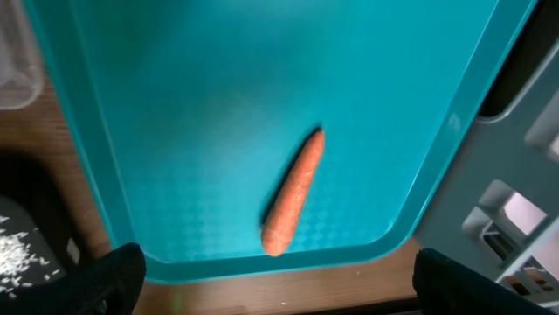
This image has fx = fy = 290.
Teleop here, how wide is the carrot seen at x=280, y=227 so I can set the jaws?
(a) 2.1 cm (b) 4.5 cm
Answer:
(a)
